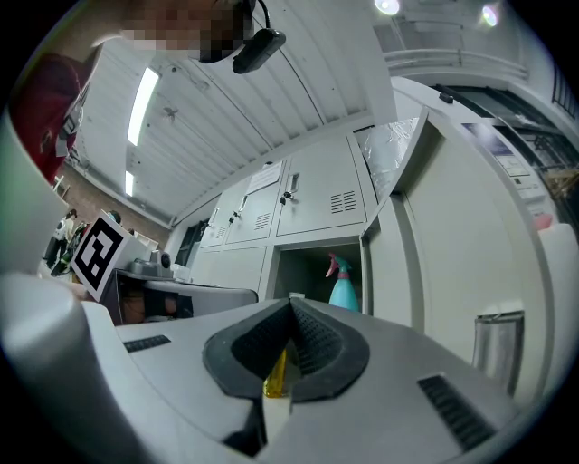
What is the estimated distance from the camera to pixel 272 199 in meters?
0.53

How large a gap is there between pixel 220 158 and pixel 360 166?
216.5cm

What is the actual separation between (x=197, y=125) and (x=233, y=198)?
1.62m

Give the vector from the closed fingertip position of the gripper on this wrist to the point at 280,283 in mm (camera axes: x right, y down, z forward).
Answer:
(-27, 122, 328)

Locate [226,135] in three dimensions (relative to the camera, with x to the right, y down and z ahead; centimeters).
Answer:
(-85.3, -125.5, 150.4)

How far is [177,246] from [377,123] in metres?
4.87

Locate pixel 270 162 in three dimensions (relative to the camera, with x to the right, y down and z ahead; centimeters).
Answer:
(-12.9, -41.6, 78.8)

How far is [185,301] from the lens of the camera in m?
0.09

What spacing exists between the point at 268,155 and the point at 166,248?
411.3 cm

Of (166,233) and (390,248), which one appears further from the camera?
(166,233)

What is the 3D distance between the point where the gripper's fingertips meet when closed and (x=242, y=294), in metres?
0.04

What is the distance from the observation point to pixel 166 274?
0.441ft

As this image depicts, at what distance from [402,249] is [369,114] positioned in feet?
5.30

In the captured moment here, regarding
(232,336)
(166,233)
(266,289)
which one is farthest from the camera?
(166,233)

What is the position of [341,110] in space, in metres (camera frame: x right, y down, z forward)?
(0.536, -1.276, 1.128)

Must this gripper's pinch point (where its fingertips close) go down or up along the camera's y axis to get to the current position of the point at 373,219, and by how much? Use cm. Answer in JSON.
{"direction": "up", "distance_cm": 7.1}

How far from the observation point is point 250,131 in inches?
57.79

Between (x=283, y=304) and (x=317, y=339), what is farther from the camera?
(x=283, y=304)

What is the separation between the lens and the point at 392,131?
0.45 metres

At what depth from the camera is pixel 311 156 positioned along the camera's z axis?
52.8 cm

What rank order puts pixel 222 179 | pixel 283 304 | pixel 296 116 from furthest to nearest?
pixel 222 179, pixel 296 116, pixel 283 304

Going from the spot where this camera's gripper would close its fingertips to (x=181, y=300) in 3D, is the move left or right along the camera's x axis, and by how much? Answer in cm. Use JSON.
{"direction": "left", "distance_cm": 8.0}

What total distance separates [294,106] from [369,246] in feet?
5.37

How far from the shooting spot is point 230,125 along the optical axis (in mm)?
1383

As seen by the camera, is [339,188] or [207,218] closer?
[339,188]

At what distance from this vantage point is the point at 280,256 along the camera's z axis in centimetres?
45.0

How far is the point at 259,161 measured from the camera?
176.0cm
